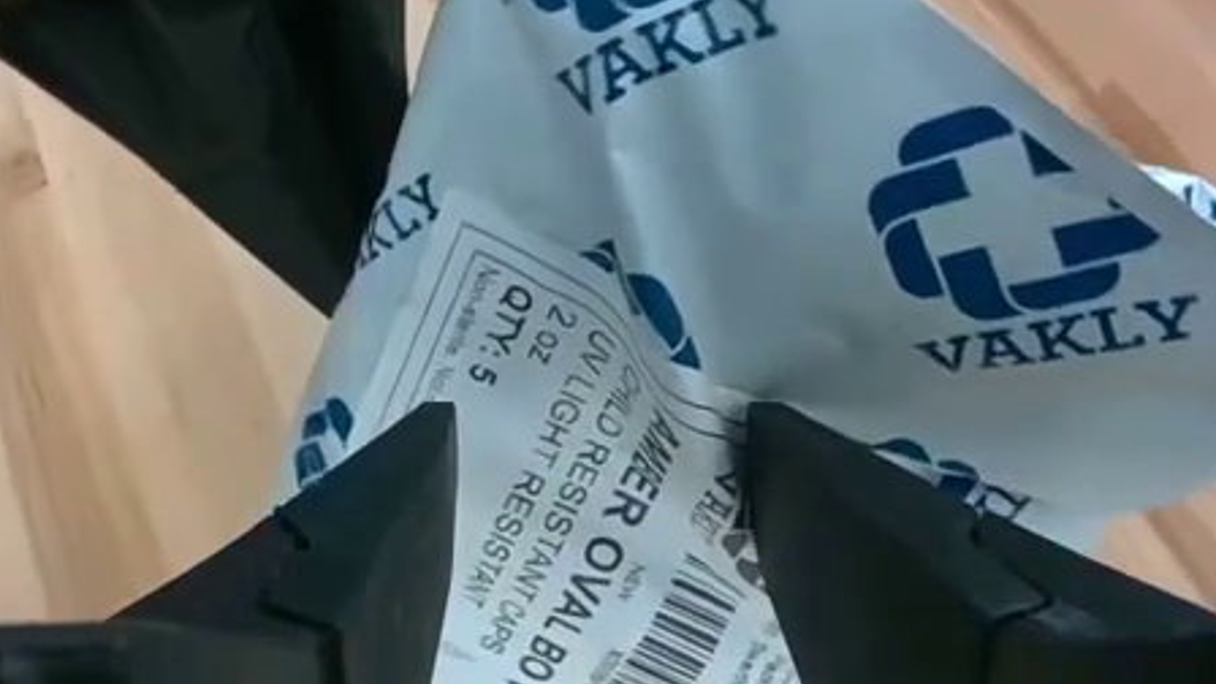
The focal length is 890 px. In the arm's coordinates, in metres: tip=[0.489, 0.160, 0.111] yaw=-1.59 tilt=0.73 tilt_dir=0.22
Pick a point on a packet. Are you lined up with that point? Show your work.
Packet: pixel (595, 492)
Going straight down, the gripper lands at: (625, 462)
Error right in the image ~ -0.004 m
Error up in the image ~ -0.004 m
Image right, in the arm's axes = (cos(yaw), sin(yaw)) = (cos(-1.59), sin(-1.59)) = (-0.019, -1.000)
Image up, in the arm's axes = (-sin(yaw), cos(yaw)) = (1.000, -0.019)
Move = error right * image right + error up * image up = -0.004 * (-0.019, -1.000) + (-0.004) * (1.000, -0.019) = (-0.004, 0.004) m
Target = tip + move = (0.489, 0.160) + (-0.004, 0.004) = (0.485, 0.164) m
Distance to move = sqrt((-0.004)**2 + 0.004**2) = 0.006 m
Lined up (within 0.02 m)? 0.006 < 0.02, so yes
